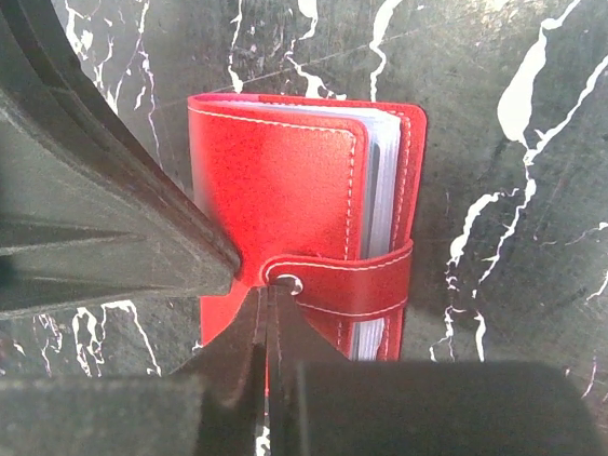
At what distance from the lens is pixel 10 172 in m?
0.118

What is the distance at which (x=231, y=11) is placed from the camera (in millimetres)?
160

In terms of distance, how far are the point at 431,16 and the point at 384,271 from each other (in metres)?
0.074

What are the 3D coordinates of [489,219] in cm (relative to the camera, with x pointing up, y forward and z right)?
(0.2, 14.5, 5.6)

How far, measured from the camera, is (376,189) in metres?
0.135

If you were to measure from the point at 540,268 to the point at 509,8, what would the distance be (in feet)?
0.241

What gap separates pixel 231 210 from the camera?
154mm

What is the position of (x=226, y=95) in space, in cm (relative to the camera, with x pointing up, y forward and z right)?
(4.8, 16.8, -2.8)

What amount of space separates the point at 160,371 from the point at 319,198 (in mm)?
163

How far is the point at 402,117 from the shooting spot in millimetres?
142

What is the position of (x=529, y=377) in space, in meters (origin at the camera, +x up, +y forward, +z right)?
(-0.011, 0.034, 0.016)

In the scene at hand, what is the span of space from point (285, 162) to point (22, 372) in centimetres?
30.6

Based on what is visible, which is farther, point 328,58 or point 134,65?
point 134,65

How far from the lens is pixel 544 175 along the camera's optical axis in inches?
5.28

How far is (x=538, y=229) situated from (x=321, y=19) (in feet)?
0.298

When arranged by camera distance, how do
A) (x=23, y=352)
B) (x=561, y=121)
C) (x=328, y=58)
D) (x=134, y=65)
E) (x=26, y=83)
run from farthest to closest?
(x=23, y=352)
(x=134, y=65)
(x=328, y=58)
(x=561, y=121)
(x=26, y=83)

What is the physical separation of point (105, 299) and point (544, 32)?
0.480 ft

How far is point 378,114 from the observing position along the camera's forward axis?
0.139m

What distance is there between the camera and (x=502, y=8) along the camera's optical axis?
0.126 meters

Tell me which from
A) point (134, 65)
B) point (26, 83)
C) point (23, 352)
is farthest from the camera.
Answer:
point (23, 352)

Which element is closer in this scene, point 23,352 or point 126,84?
point 126,84

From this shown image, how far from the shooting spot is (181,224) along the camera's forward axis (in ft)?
0.460

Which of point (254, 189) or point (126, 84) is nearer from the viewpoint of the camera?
point (254, 189)
